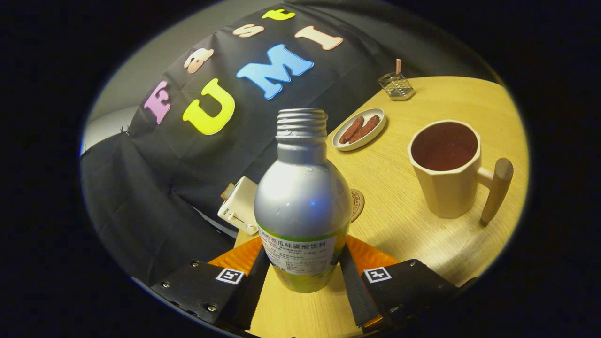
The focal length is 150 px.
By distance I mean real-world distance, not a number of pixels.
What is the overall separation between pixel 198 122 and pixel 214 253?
84.2 centimetres

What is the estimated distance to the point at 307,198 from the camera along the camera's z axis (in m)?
0.075

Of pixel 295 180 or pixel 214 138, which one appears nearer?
pixel 295 180

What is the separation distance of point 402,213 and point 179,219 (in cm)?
98.9

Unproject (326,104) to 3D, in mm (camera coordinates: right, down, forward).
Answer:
(102, -399, 685)

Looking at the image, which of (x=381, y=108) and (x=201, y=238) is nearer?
(x=381, y=108)

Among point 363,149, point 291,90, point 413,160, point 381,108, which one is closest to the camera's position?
point 413,160

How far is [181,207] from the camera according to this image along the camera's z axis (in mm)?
675

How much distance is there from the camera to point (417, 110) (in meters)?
0.307

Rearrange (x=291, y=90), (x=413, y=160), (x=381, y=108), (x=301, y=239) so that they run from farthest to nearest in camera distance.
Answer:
1. (x=291, y=90)
2. (x=381, y=108)
3. (x=413, y=160)
4. (x=301, y=239)

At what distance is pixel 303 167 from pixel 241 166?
0.739 metres

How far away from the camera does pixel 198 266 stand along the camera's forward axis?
62 millimetres

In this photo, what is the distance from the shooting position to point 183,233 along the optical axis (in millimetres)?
591

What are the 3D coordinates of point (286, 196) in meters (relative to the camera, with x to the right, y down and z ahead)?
(-0.010, 0.012, 0.076)

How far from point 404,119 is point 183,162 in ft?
3.375

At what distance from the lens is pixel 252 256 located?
97 mm

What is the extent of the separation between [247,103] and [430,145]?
0.752 meters

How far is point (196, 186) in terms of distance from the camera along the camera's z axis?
2.403ft

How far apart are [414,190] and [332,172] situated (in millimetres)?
188

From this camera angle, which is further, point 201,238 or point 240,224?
point 201,238

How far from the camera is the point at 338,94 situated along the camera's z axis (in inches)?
26.37

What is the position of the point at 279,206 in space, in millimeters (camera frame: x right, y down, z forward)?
(-13, 18, 76)

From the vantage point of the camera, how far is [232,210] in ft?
1.332
